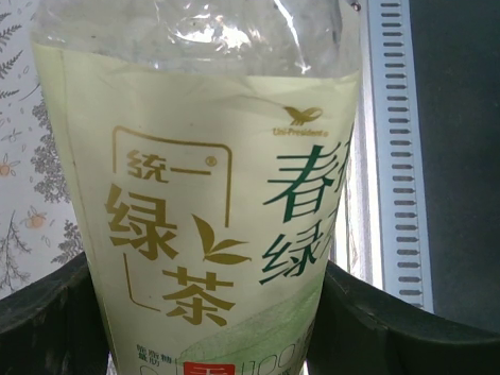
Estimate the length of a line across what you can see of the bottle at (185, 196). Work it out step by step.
Physical span ≈ 5.1 cm
Endpoints: (72, 196), (339, 196)
Apparent span = 339 - 72 = 267 px
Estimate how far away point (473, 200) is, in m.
0.366
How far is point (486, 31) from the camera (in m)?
0.397
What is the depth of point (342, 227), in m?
0.368
